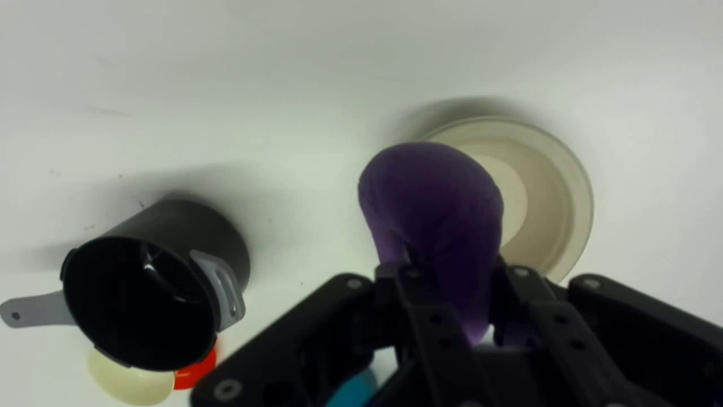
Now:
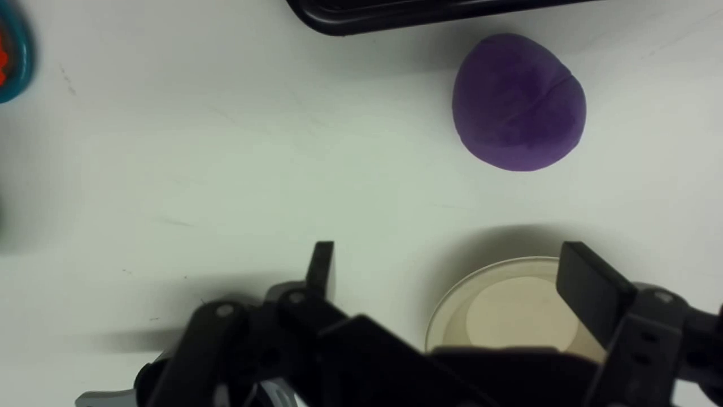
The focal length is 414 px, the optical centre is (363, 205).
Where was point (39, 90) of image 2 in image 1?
out of view
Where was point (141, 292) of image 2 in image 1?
[71, 197]
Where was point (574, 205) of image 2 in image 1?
[528, 67]
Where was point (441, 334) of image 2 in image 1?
hidden
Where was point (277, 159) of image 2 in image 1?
[212, 26]
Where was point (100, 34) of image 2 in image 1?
out of view
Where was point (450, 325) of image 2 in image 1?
hidden
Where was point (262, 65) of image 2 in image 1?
out of view
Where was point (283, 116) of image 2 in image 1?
out of view
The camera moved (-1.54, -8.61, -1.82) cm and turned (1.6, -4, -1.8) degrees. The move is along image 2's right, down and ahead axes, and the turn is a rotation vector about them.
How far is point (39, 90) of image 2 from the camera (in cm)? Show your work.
In image 1: out of view, so can't triangulate
Depth ≈ 32.8 cm
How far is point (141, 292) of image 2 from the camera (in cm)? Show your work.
In image 1: (71, 197)
Lens distortion: small
With the camera's turn undone = (71, 197) rotated by (-1.6, 4, 1.8) degrees = (113, 200)
Parallax in y = 200 - 292 = -92 px
Pixels from centre = 200 - 205 = -5 px
Depth = (focal length × move down - pixels from centre × move ahead) / parallax = (414 × (-8.61) - (-5) × (-1.82)) / (-92) = (-3564.54 - 9.1) / (-92) = -3573.64 / (-92) = 38.8 cm
